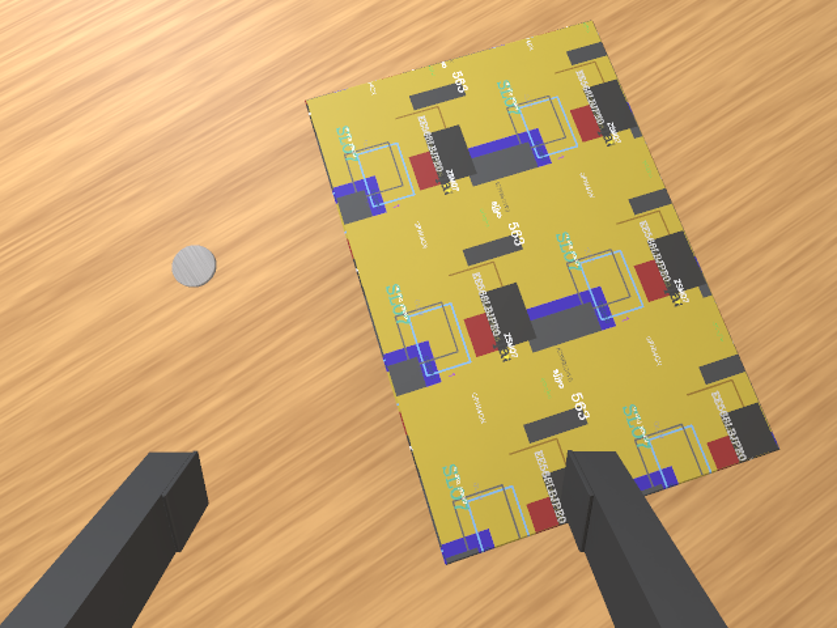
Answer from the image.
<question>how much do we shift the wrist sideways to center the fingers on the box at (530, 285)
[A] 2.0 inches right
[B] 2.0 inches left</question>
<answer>A</answer>
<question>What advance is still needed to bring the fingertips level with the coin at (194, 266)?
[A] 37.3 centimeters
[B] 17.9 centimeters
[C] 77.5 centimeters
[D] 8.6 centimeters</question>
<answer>D</answer>
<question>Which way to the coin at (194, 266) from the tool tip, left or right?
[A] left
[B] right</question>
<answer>A</answer>
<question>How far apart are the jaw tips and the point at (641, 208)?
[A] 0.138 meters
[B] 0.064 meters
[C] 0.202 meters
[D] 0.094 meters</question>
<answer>A</answer>
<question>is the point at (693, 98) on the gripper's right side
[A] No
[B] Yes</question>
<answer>B</answer>
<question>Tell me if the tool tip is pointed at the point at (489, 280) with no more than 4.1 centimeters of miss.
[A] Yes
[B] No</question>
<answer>B</answer>
